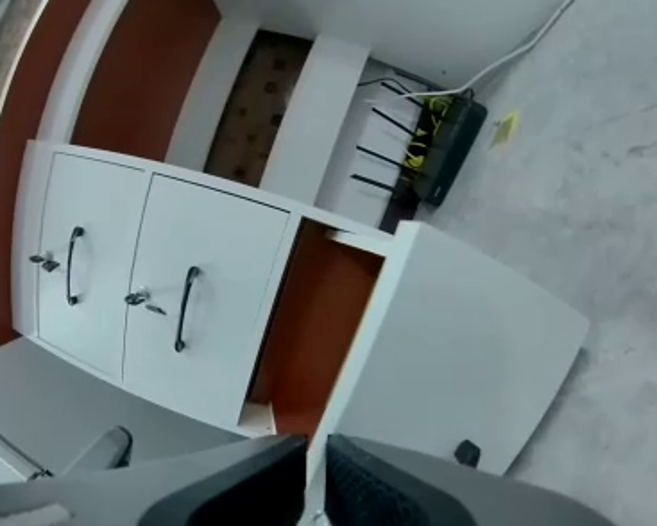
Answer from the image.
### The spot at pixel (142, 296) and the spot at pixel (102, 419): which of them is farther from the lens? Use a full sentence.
For the spot at pixel (142, 296) versus the spot at pixel (102, 419), the deeper object is the spot at pixel (102, 419).

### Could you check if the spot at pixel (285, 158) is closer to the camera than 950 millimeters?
yes

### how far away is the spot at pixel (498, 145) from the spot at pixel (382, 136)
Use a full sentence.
The Euclidean distance from the spot at pixel (382, 136) to the spot at pixel (498, 145) measures 391 millimeters.

